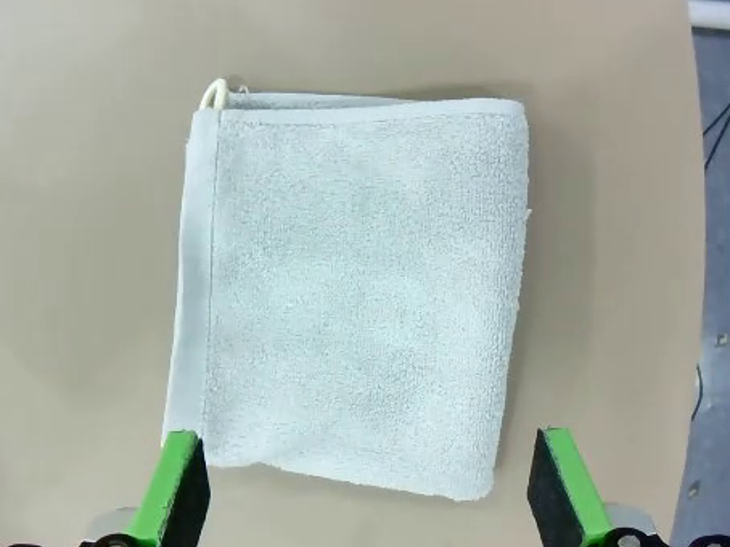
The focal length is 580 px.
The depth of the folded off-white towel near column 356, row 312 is 26.9 cm.
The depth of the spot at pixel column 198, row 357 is 26.9 cm.
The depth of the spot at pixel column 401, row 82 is 28.8 cm.
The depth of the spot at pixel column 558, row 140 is 27.4 cm.
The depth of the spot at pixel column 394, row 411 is 26.6 cm.
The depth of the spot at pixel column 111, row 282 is 33.6 cm.
